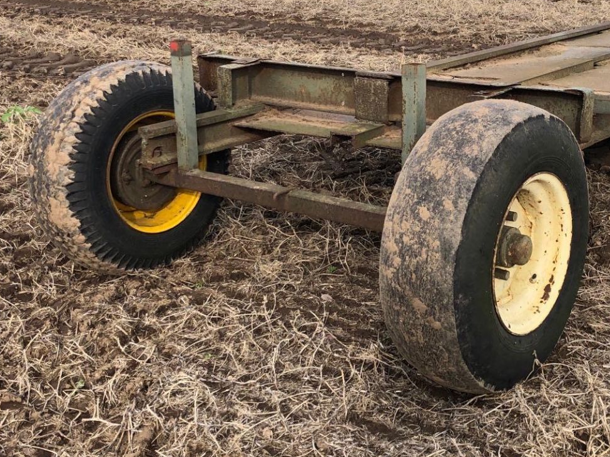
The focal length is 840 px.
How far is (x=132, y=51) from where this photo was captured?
8352mm

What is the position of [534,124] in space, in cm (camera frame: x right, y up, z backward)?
(77, 35, -272)

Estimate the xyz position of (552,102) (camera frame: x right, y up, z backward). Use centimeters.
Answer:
(104, 53, -339)

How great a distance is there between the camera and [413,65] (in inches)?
124

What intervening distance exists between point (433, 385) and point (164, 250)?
1.51 meters

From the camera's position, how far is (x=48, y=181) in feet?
11.7

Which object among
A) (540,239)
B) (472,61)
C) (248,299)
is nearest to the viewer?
(540,239)

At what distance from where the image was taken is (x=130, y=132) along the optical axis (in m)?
3.80

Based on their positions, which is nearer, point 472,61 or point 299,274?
point 299,274

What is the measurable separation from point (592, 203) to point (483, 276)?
2067 millimetres

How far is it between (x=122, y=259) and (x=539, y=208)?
1.83 meters

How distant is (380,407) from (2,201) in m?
2.90

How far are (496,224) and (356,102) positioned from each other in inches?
51.4

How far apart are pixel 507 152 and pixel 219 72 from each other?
1.81 m

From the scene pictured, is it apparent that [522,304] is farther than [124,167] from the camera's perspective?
No

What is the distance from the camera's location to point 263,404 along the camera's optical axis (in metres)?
3.00

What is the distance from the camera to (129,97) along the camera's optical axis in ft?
12.1

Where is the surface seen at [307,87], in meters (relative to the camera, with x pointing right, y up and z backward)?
(0.01, 0.68, -4.00)

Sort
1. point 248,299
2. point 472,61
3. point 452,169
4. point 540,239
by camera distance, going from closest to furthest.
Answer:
1. point 452,169
2. point 540,239
3. point 248,299
4. point 472,61

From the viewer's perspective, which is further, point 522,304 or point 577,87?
point 577,87

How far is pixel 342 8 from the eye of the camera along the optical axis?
10.1 metres

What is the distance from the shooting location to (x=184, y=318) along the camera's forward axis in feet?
11.7

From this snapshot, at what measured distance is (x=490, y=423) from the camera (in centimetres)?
279
